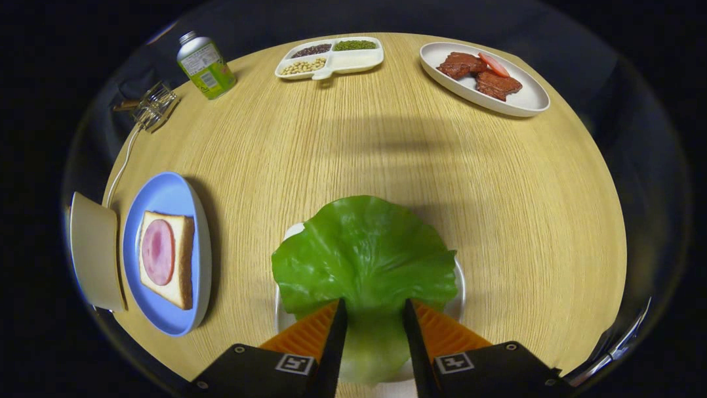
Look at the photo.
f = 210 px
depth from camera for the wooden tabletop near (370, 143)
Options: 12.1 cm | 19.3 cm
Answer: 19.3 cm
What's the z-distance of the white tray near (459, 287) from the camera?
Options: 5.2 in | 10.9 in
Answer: 5.2 in
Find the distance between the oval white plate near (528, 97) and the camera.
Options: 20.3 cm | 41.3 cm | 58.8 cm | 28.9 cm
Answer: 20.3 cm
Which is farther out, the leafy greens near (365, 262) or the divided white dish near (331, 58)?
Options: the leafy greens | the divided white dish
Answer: the divided white dish
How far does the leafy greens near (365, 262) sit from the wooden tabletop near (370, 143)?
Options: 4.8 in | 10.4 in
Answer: 4.8 in
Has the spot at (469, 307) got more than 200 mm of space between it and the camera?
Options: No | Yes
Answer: No
